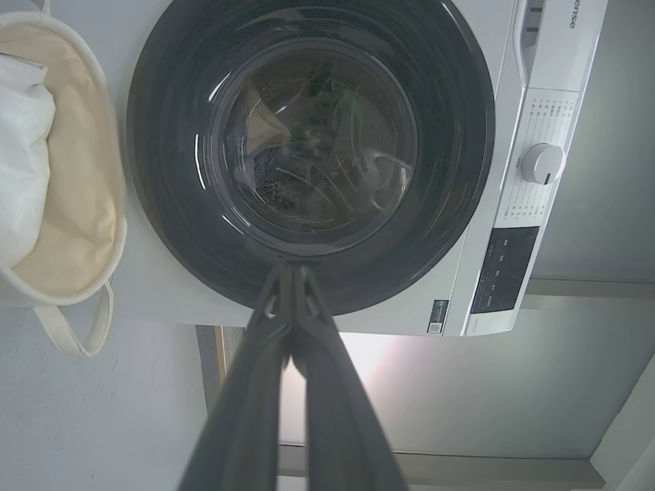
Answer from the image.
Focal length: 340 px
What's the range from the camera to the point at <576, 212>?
61.5 inches
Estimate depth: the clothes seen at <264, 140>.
22.6 inches
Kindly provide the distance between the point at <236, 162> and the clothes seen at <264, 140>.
2.5 inches
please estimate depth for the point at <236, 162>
21.9 inches
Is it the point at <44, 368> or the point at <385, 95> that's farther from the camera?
the point at <44, 368>
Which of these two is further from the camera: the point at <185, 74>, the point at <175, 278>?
the point at <175, 278>
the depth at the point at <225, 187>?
20.2 inches
